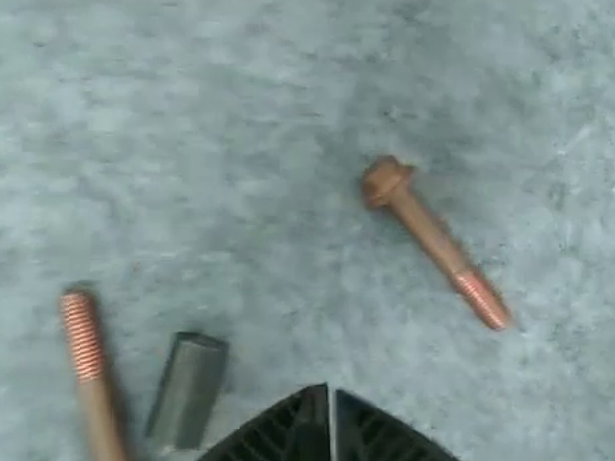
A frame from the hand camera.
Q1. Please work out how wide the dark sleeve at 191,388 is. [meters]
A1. Roughly 0.018 m.

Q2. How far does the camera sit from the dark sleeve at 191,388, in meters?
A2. Its depth is about 0.186 m.

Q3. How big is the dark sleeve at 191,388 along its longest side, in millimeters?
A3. That's around 36 mm.

